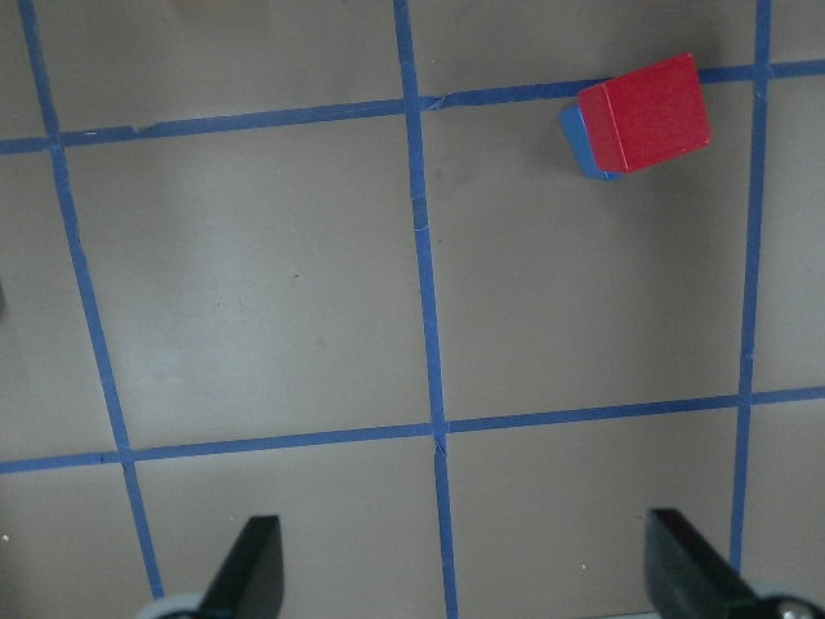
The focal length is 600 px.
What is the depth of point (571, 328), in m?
0.447
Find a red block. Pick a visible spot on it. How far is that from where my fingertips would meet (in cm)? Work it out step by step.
Where the fingertips would meet: at (459, 525), depth: about 16.0 cm
Red block: at (646, 111), depth: about 32.1 cm
Ahead = object depth - fingertip depth = 32.1 - 16.0 = 16.1 cm
Right of the fingertips: about 11.2 cm
Down from the fingertips: about -16.4 cm
Total distance = sqrt(ahead^2 + right^2 + down^2) = sqrt(16.1^2 + 11.2^2 + (-16.4)^2) = 25.6 cm
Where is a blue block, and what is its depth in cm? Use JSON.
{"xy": [578, 141], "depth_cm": 39.0}
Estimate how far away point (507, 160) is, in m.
0.415
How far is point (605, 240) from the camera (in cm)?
43.0
